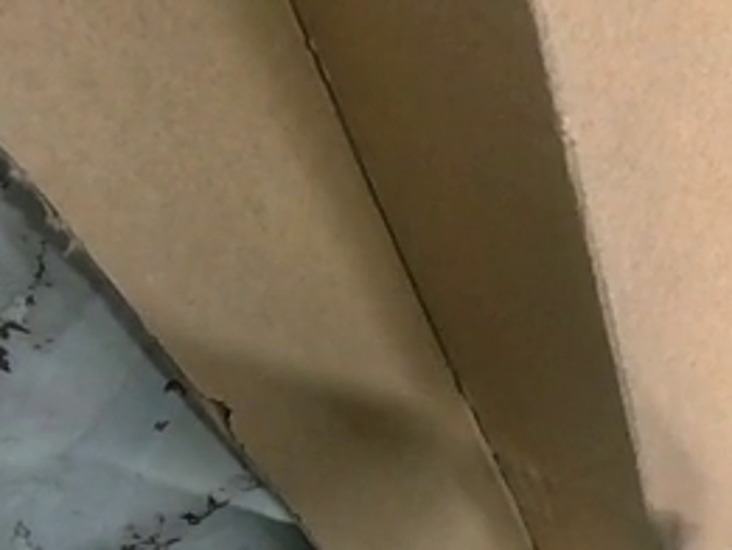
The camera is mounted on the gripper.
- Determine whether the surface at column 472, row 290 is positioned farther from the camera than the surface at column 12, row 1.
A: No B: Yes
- B
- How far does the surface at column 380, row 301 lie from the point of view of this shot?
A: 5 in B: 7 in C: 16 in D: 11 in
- A
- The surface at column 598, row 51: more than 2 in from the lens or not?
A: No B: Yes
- B
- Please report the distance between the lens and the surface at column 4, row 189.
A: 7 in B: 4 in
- B
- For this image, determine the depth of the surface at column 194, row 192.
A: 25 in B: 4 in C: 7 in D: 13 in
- B
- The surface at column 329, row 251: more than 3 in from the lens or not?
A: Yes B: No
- A
